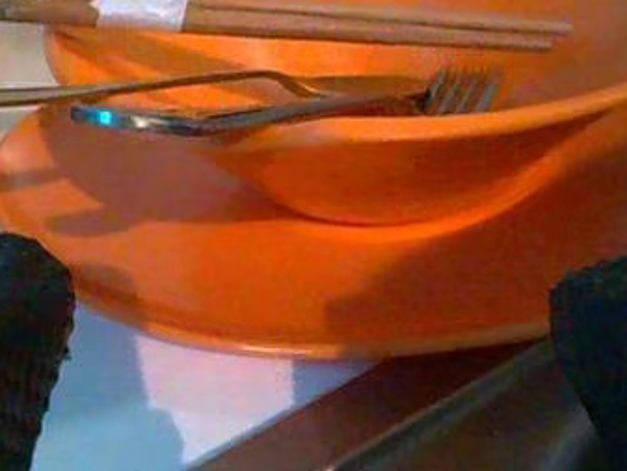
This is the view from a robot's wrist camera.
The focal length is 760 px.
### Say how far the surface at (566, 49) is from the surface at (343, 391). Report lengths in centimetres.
12.7 centimetres

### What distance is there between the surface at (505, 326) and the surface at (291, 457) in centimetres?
5.1 centimetres

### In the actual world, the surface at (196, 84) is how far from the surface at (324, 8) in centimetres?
5.2 centimetres

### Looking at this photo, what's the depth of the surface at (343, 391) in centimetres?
16.6 centimetres

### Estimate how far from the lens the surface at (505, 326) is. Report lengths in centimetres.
14.5 centimetres

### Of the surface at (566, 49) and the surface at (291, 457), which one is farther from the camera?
the surface at (566, 49)

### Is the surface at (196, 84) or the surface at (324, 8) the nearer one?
the surface at (324, 8)

